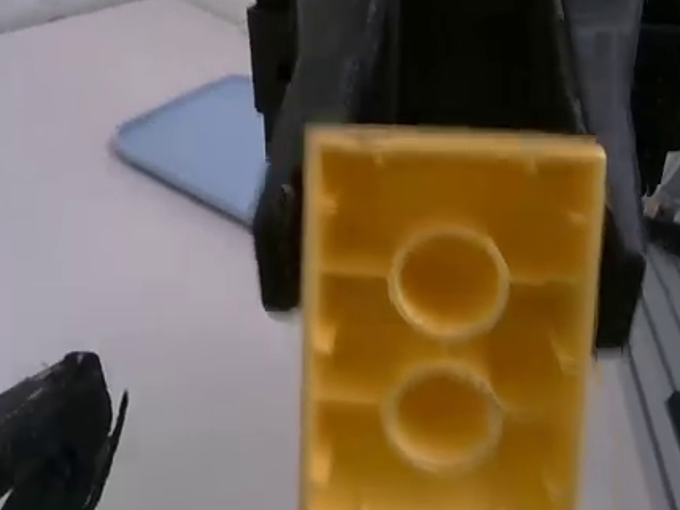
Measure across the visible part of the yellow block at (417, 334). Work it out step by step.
Actual size ≈ 3.1 cm
Edges: (306, 332), (592, 338)
Size in pixels = √((592 - 306)² + (338 - 332)²) = 286 px
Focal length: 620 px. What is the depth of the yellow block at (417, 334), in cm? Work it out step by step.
Depth = focal length × actual size / size in pixels = 620 × 3.1 / 286 = 6.7 cm
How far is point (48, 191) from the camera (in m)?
0.44
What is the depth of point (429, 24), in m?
0.14
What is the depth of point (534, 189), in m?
0.07
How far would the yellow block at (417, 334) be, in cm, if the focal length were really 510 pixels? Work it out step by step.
Depth = focal length × actual size / size in pixels = 510 × 3.1 / 286 = 5.5 cm
